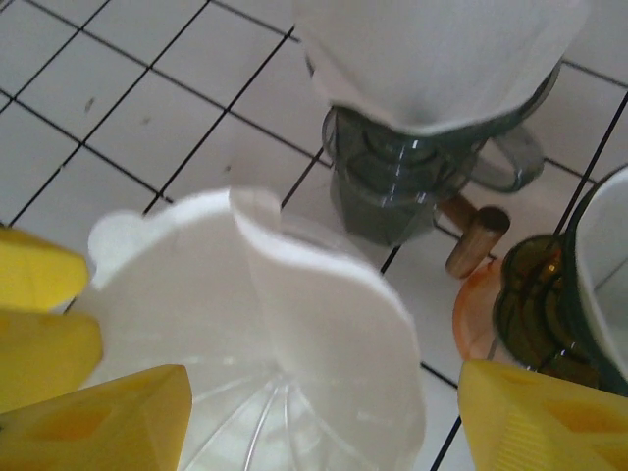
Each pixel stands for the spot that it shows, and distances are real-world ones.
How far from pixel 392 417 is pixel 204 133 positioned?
0.313 meters

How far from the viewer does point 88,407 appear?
7.1 centimetres

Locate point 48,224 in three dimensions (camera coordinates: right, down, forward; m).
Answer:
(-0.236, -0.014, 0.341)

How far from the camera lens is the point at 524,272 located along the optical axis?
0.204 meters

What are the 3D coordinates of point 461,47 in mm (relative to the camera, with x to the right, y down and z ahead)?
(73, -95, 191)

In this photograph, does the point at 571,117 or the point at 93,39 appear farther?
the point at 93,39

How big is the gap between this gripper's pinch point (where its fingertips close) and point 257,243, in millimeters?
43

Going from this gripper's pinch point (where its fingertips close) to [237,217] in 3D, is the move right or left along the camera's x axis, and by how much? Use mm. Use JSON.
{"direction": "left", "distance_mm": 24}

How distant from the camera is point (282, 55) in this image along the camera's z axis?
37.5cm

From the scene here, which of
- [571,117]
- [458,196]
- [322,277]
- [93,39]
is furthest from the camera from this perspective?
[93,39]

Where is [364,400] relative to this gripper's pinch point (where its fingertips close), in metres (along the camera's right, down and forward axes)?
(0.014, 0.017, 0.029)

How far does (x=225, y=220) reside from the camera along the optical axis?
116mm

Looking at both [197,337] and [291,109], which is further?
[291,109]

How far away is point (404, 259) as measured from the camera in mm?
307

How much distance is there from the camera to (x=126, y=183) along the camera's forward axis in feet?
1.140

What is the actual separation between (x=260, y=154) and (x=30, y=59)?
276 millimetres

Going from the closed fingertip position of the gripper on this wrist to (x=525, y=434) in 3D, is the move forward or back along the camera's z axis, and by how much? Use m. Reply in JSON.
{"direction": "back", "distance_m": 0.028}

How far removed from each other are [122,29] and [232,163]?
0.206m

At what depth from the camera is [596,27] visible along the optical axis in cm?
35.5

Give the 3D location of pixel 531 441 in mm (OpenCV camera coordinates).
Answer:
(36, 33, 63)

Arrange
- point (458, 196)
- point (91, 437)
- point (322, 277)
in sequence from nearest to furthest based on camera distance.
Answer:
point (91, 437) < point (322, 277) < point (458, 196)

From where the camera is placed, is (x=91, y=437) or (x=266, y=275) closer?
(x=91, y=437)

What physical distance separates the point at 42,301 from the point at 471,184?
301mm

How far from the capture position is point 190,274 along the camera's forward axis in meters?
0.127

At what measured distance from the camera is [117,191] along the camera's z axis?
346mm

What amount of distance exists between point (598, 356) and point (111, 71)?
1.465 ft

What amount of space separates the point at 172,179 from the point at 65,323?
0.847 ft
